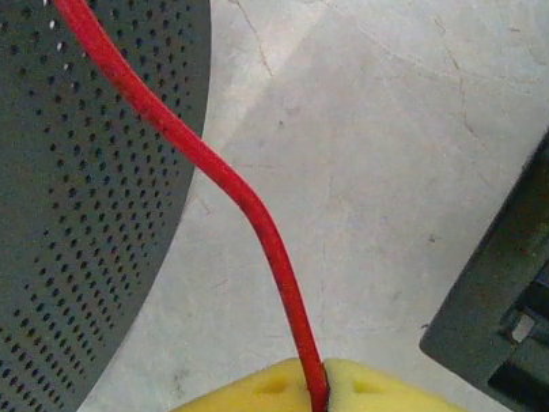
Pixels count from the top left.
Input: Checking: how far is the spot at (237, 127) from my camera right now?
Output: Roughly 17 cm from the viewpoint.
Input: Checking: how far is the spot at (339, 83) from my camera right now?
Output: Roughly 16 cm from the viewpoint.
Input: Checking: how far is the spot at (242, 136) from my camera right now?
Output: Roughly 17 cm from the viewpoint.
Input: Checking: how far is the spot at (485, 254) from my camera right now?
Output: Roughly 8 cm from the viewpoint.
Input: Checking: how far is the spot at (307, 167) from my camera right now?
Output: Roughly 16 cm from the viewpoint.
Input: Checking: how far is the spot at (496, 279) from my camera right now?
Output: Roughly 9 cm from the viewpoint.
